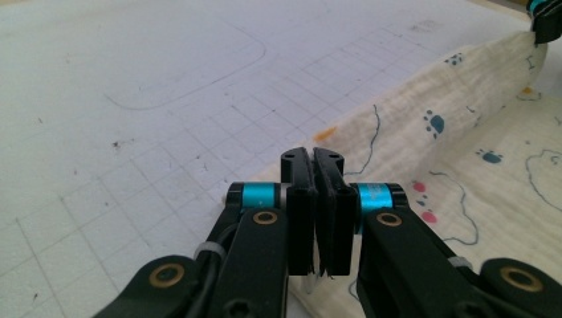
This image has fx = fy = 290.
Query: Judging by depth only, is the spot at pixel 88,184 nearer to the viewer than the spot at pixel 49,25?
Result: yep
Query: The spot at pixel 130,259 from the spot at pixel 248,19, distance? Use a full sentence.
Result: A straight line from the spot at pixel 130,259 to the spot at pixel 248,19 would be 26.6cm long.
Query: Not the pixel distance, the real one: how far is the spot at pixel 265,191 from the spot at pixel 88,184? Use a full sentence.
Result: The estimated distance from the spot at pixel 88,184 to the spot at pixel 265,191 is 12.6cm.
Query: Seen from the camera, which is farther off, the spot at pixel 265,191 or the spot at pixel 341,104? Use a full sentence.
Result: Looking at the spot at pixel 265,191 and the spot at pixel 341,104, the one further back is the spot at pixel 341,104.
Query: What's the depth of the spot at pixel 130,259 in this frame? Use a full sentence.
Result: The z-distance from the camera to the spot at pixel 130,259 is 13.4cm.
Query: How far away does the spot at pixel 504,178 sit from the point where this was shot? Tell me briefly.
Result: The depth of the spot at pixel 504,178 is 19.2cm.
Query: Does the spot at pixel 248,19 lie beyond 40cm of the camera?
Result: nope
